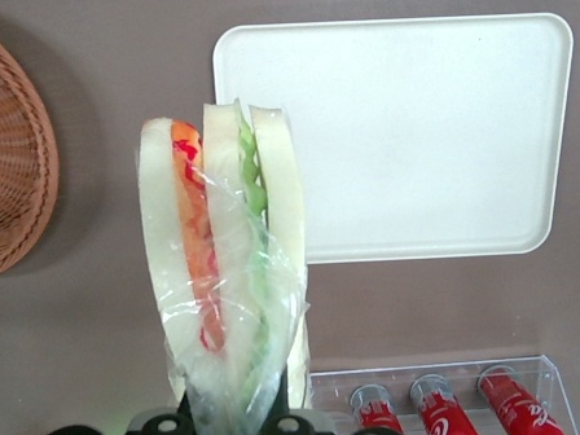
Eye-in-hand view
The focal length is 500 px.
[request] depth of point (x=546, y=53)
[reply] Approximately 539 mm.
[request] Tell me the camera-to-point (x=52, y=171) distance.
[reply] Somewhere near 502 mm.
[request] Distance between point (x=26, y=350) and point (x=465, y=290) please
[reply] Estimated: 553 mm.
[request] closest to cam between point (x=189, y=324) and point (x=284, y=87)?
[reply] The closer one is point (x=189, y=324).
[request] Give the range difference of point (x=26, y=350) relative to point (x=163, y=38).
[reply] It's 98 mm farther away.
